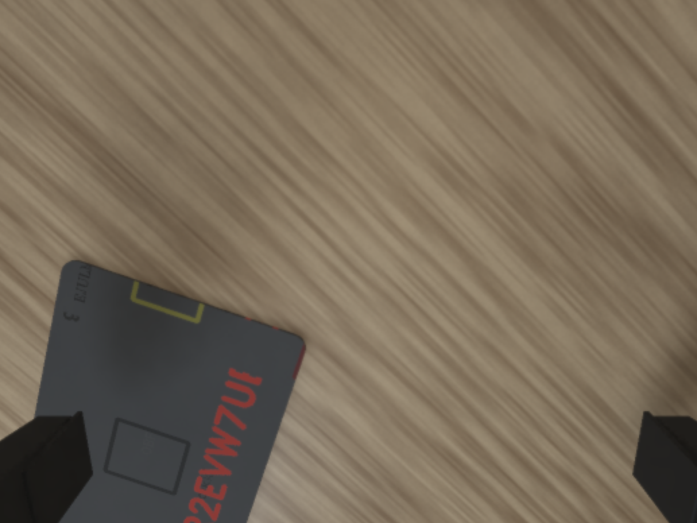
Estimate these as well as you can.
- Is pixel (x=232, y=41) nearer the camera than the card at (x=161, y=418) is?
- Yes.
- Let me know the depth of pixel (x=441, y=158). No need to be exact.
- The camera is separated from pixel (x=441, y=158) by 9 cm.
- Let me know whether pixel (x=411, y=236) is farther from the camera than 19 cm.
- No.
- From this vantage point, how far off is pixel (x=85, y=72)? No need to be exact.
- Pixel (x=85, y=72) has a depth from the camera of 9 cm.
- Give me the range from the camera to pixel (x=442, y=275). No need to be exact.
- The depth of pixel (x=442, y=275) is 10 cm.
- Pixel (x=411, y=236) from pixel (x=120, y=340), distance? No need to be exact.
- The straight-line distance between pixel (x=411, y=236) and pixel (x=120, y=340) is 7 cm.
